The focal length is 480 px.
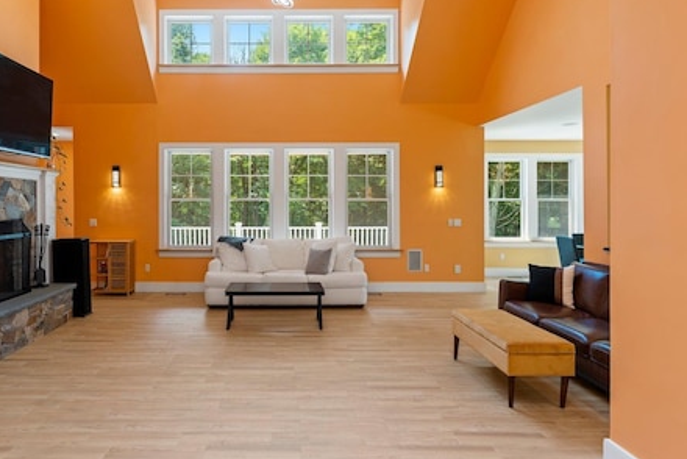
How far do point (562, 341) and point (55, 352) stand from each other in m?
4.35

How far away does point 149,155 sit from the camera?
753 centimetres

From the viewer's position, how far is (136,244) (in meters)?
7.53

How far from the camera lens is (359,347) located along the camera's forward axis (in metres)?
4.76

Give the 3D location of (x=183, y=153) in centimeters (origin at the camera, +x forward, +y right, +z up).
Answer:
(769, -269, 127)

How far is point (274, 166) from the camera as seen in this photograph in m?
7.79

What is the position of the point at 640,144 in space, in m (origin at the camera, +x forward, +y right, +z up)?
(2.42, 1.40, 0.41)

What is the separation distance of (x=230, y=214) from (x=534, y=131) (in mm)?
5563

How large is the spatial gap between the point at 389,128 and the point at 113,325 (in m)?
5.15

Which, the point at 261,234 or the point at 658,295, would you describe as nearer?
the point at 658,295

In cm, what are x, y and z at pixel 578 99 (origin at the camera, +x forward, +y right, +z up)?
(591, 274, 155)

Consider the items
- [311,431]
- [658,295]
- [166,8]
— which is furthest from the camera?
[166,8]

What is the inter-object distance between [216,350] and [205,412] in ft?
4.72

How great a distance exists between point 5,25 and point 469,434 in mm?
5642

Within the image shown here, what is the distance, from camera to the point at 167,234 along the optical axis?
7.64m

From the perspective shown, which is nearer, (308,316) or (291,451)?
(291,451)

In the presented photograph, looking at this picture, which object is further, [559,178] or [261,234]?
[559,178]

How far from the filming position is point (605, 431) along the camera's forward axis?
10.1 ft

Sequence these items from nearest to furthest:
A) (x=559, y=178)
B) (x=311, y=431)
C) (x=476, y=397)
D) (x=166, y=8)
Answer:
(x=311, y=431)
(x=476, y=397)
(x=166, y=8)
(x=559, y=178)

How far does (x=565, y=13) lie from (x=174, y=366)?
5591 mm

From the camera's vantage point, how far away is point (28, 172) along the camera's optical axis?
5.17 metres

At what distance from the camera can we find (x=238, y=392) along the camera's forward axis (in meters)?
3.48

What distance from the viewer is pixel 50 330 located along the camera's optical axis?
197 inches
